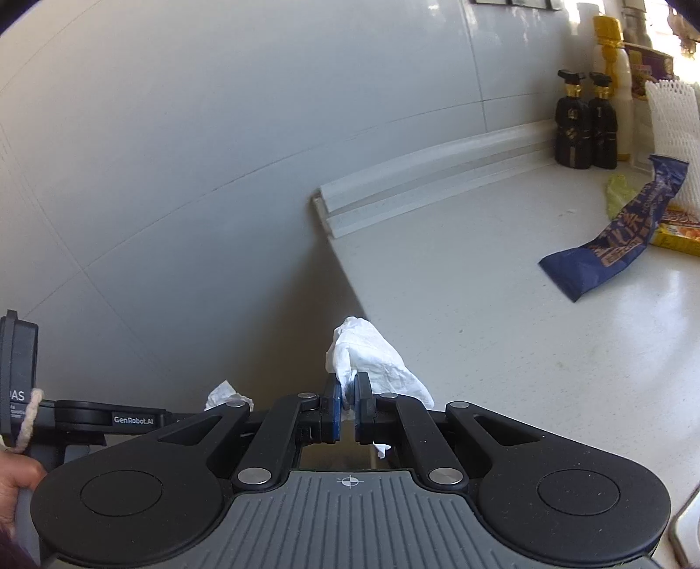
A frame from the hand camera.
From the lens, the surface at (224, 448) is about 7 centimetres away.
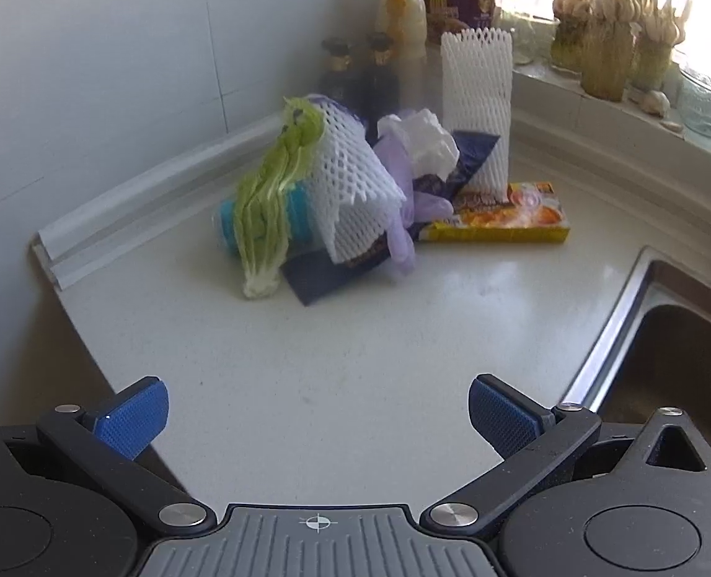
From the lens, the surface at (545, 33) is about 52 centimetres away.
